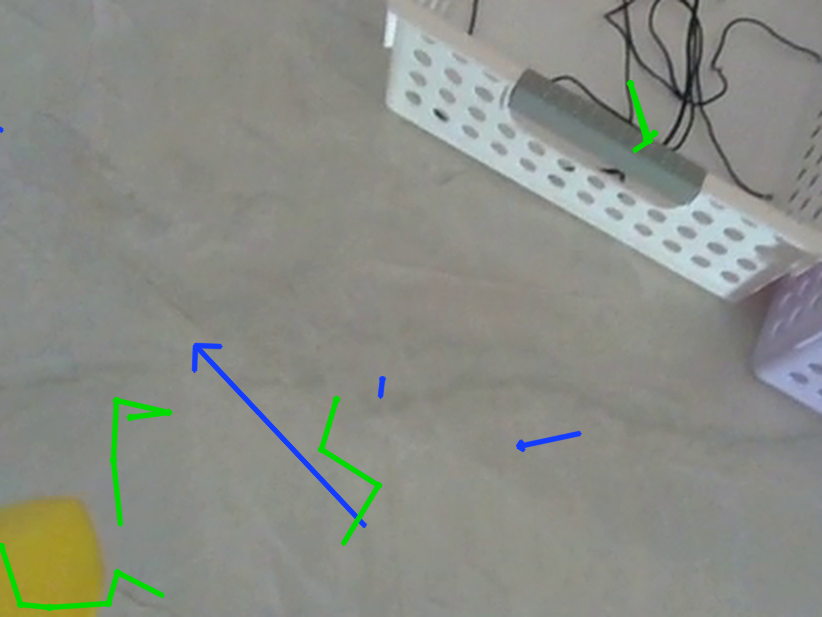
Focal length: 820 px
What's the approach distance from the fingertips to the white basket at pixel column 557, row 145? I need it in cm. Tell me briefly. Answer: About 24.9 centimetres, forward only.
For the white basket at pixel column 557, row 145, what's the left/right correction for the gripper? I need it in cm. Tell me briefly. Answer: 2.2 centimetres to the right or so.
